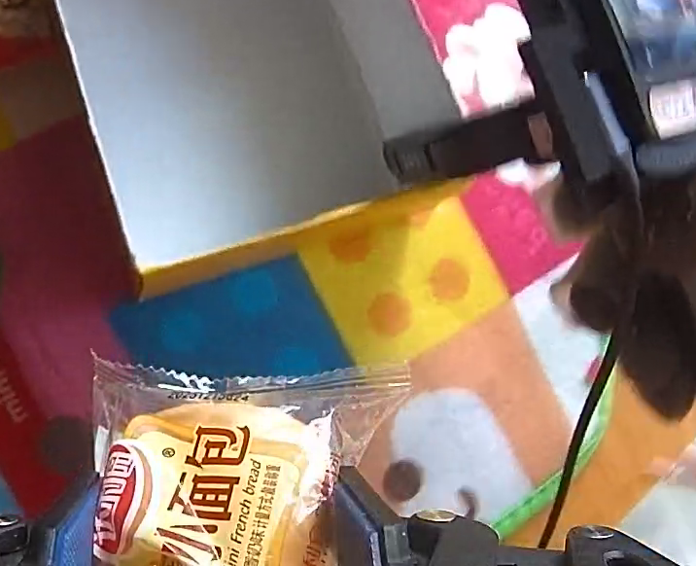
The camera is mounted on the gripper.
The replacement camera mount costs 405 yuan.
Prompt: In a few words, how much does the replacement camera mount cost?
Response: 405 yuan

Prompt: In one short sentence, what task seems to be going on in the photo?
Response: A gripper is holding a packet of bread, apparently to put it in an open box.

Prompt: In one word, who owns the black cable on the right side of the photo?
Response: Unknown

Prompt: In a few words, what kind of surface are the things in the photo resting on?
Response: A colourful patterned cloth or mat

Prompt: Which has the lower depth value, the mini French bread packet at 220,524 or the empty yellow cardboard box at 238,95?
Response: That would be the mini French bread packet.

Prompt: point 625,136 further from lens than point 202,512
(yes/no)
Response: Yes.

